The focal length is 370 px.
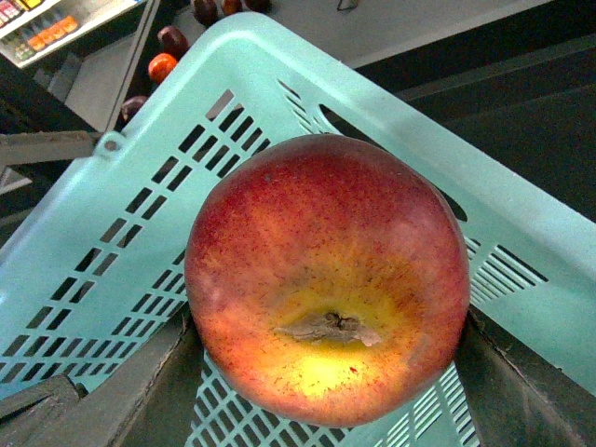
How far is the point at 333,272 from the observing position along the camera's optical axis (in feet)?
0.233

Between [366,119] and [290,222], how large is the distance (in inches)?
4.36

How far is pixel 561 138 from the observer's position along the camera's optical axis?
517mm

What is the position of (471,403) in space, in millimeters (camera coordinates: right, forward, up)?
(40, 85, -41)

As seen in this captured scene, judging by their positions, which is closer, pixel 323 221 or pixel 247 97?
pixel 323 221

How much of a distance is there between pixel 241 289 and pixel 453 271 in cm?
4.4

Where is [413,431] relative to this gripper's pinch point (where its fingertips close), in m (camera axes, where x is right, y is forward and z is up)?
(0.068, 0.143, -0.112)

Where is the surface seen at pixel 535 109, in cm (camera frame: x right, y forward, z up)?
(35.8, 55.4, 17.9)

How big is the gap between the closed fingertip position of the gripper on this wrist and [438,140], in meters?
0.088

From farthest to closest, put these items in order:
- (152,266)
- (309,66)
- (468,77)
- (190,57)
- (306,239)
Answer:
(468,77) > (152,266) > (190,57) > (309,66) > (306,239)

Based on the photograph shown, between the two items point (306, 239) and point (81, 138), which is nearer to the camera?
point (306, 239)

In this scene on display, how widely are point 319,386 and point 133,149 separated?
0.689ft

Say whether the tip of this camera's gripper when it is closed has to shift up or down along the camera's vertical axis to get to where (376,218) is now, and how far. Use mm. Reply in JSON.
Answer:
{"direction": "up", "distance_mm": 24}

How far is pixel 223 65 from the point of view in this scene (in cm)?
24.0

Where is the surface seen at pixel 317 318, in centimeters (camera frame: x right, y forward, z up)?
(0.4, 7.3, -1.8)

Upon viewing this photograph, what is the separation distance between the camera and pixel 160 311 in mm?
331

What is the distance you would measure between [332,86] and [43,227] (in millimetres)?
192

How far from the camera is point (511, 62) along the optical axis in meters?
0.529

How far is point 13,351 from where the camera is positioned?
0.818 feet

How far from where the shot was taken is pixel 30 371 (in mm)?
266

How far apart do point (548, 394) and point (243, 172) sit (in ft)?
0.235

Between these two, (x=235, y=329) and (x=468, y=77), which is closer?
(x=235, y=329)

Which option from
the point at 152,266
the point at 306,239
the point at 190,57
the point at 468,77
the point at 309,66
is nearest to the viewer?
the point at 306,239

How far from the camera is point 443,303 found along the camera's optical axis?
7.6 cm

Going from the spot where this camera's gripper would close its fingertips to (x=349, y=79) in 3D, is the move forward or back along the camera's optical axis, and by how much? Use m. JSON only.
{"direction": "forward", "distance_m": 0.077}

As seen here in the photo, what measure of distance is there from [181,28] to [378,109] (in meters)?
1.141

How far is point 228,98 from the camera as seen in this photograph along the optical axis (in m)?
0.275
